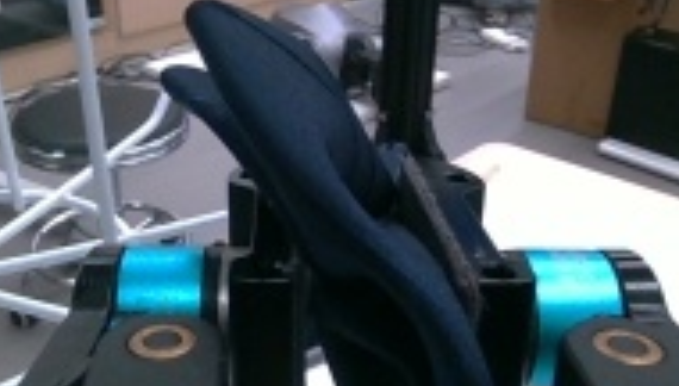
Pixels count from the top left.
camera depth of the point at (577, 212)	0.6 metres
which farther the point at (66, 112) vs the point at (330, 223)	The point at (66, 112)
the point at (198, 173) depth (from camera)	2.1 metres
